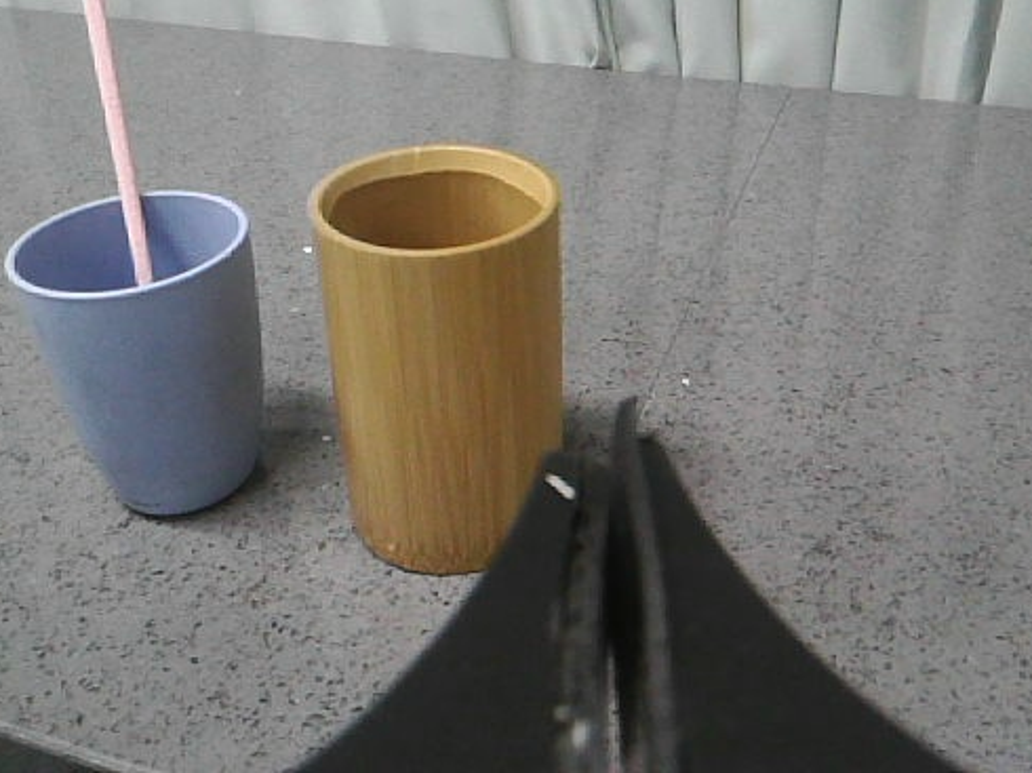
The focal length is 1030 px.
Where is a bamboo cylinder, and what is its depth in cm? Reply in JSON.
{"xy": [439, 354], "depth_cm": 32.3}
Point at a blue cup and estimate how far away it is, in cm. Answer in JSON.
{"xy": [140, 346], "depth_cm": 34.6}
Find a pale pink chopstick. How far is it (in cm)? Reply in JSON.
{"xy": [110, 102], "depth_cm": 39.3}
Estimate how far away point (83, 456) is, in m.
0.427
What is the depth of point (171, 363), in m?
0.355
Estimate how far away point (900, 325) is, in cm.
50.7
